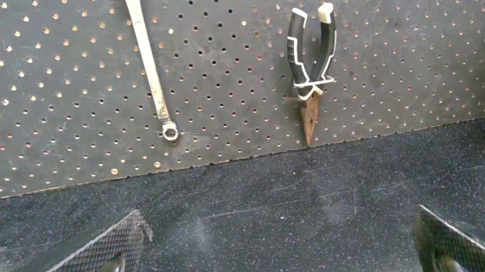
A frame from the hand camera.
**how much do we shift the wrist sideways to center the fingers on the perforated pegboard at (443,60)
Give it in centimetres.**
right 20.3cm

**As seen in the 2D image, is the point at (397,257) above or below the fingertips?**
below

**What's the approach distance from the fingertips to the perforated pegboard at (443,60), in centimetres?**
30.1cm

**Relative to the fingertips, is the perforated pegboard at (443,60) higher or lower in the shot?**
higher

